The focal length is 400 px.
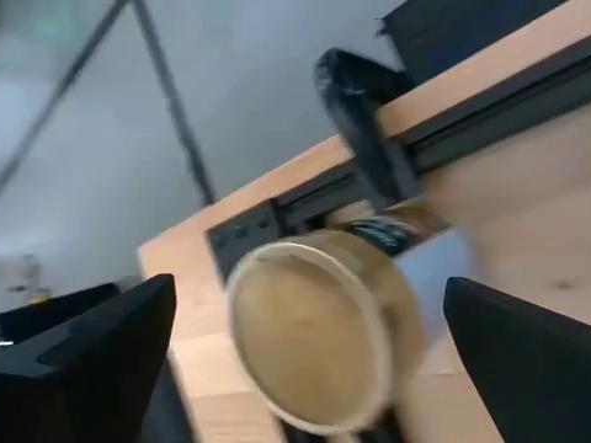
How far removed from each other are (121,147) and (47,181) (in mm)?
867

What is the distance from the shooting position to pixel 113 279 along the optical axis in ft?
6.462

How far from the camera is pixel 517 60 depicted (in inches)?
6.66

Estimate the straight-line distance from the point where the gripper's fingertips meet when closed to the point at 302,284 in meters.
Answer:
0.005

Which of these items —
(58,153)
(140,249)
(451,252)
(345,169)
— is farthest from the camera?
(58,153)

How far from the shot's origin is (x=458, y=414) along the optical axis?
212mm

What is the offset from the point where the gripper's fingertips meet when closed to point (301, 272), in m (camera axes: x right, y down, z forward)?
(0.000, -0.006, 0.003)

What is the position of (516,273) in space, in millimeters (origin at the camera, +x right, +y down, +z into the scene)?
(99, 24, 187)

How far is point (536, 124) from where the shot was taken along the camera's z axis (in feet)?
0.571

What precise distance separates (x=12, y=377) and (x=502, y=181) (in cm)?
19.0

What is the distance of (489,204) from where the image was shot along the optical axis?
18.9cm

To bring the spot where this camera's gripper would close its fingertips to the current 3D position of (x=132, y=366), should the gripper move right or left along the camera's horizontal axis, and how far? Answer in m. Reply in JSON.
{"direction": "left", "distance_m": 0.035}

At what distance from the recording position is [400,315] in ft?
0.359

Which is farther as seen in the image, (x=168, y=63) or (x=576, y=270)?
(x=168, y=63)

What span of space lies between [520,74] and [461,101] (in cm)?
2.2

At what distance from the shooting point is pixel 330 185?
210 millimetres

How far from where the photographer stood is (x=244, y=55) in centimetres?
129.3

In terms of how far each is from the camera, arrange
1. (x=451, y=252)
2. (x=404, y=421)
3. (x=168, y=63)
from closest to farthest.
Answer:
(x=451, y=252), (x=404, y=421), (x=168, y=63)

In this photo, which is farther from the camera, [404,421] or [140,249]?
[140,249]

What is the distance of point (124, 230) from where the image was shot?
1846 millimetres

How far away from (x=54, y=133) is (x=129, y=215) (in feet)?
2.794

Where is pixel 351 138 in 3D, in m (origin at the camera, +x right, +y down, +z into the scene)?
(0.024, -0.036, 0.178)

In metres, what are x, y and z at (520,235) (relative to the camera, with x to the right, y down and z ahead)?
(0.099, 0.006, 0.184)

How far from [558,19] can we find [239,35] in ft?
4.220

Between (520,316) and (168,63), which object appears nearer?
(520,316)

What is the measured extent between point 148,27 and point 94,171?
31.07 inches

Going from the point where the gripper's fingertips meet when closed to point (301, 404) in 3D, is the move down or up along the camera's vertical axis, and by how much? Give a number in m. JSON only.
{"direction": "down", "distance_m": 0.035}
